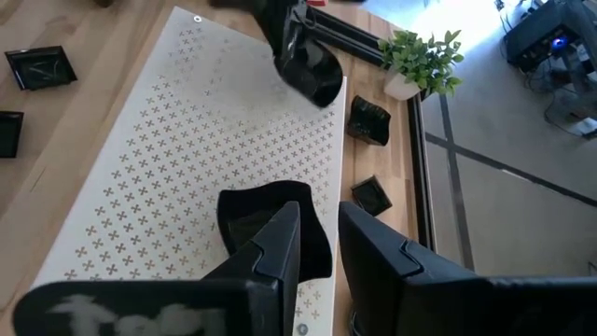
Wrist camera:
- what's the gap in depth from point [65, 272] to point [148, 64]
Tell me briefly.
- About 3.7 inches.
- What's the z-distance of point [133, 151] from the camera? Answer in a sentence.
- It's 10.4 inches away.
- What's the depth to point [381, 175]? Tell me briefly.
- Depth: 22.6 inches.
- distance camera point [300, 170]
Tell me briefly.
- 12.8 inches, roughly.
